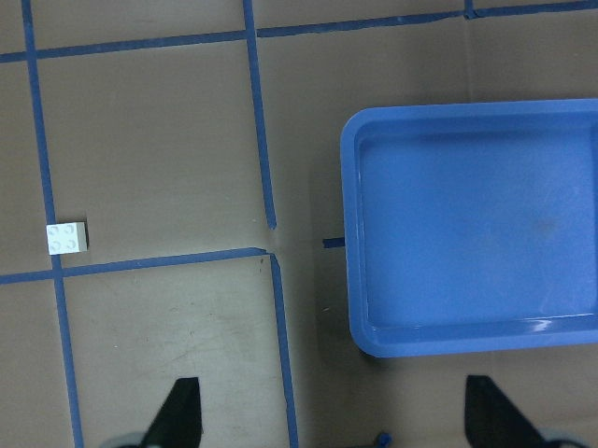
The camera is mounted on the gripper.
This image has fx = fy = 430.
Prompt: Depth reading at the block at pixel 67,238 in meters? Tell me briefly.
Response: Maybe 0.475 meters.

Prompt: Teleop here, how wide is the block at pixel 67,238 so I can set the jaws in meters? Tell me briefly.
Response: Just about 0.043 meters.

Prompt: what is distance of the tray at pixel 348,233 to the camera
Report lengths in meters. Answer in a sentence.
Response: The camera is 0.456 meters from the tray at pixel 348,233.

